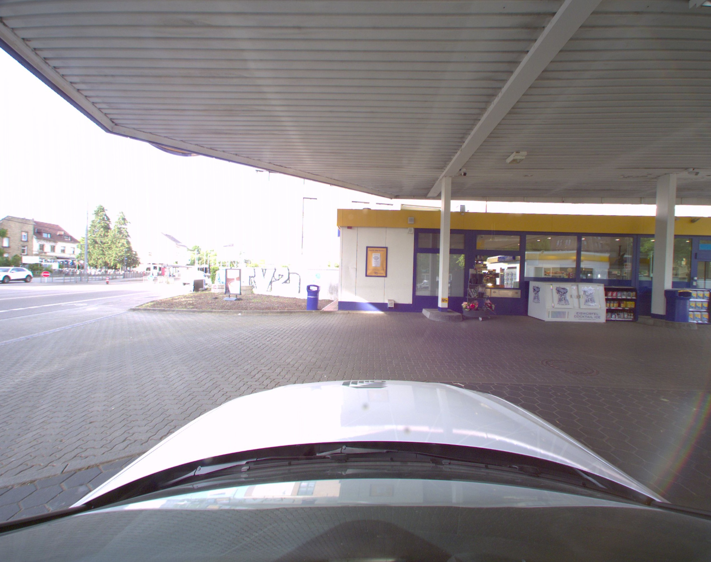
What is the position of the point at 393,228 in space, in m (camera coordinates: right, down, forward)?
(1.16, -1.77, 9.33)

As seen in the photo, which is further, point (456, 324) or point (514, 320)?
point (514, 320)

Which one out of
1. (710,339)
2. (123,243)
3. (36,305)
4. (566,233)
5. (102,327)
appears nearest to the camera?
(710,339)

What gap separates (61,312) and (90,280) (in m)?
32.7

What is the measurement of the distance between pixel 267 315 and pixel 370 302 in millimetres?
3607

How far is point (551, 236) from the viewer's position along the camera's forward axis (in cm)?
993

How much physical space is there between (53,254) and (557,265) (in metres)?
101

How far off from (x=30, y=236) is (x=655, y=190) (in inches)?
3957

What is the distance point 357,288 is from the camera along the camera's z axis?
9387 mm

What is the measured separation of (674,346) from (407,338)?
581 cm

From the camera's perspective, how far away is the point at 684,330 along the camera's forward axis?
7.26m

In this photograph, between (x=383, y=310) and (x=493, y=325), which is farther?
(x=383, y=310)

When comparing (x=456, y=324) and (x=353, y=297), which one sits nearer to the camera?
(x=456, y=324)

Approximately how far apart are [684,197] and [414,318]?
12.1 m

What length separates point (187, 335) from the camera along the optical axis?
264 inches

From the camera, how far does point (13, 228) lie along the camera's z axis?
58.0m

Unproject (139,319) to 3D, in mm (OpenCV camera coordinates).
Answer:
(-7673, 1378, 9238)

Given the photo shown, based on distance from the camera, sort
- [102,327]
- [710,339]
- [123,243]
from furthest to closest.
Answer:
[123,243]
[102,327]
[710,339]

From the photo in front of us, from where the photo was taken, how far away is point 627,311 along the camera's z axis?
28.4ft

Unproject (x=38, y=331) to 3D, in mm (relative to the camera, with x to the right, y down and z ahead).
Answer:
(-8997, 1447, 7431)

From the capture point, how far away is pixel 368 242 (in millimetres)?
9369

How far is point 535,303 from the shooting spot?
8.77m

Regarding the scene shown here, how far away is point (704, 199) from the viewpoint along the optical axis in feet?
34.2
